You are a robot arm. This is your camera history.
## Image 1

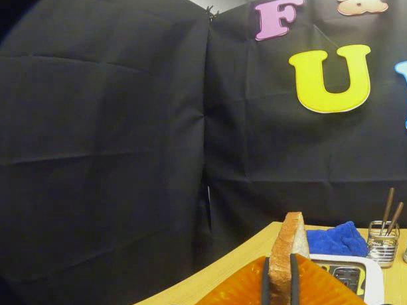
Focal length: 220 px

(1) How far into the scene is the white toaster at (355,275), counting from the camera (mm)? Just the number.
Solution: 153
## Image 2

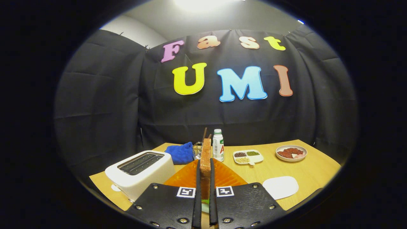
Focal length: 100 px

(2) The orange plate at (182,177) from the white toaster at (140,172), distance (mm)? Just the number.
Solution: 192
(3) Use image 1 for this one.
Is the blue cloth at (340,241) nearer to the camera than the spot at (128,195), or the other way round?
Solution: blue cloth at (340,241)
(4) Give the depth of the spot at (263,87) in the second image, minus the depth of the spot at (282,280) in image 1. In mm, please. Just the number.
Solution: 538
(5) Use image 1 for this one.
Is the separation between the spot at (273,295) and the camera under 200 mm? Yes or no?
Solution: yes
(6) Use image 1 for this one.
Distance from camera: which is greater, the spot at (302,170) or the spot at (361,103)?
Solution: spot at (302,170)
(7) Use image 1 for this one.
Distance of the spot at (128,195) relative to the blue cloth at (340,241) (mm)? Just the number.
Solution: 725
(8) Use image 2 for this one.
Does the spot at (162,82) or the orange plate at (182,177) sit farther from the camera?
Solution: spot at (162,82)
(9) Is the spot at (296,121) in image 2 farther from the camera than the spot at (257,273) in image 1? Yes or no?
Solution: yes
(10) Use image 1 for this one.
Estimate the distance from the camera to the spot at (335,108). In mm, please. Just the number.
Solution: 615
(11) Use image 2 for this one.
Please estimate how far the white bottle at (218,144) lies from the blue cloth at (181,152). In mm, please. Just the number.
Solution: 214
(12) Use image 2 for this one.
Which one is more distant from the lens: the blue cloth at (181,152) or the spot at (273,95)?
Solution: spot at (273,95)
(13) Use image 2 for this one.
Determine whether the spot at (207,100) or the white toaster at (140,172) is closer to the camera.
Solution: white toaster at (140,172)
